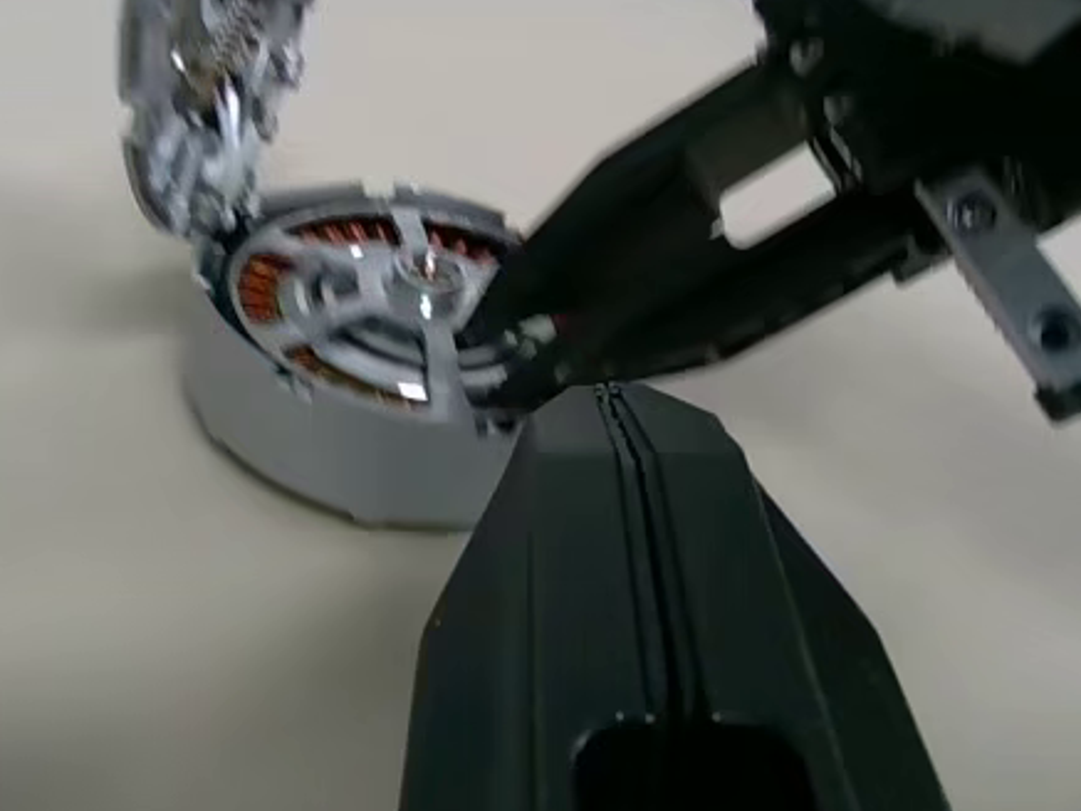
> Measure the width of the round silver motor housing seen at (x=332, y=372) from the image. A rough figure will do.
6cm
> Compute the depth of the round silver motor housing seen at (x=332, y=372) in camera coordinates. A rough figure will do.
18cm
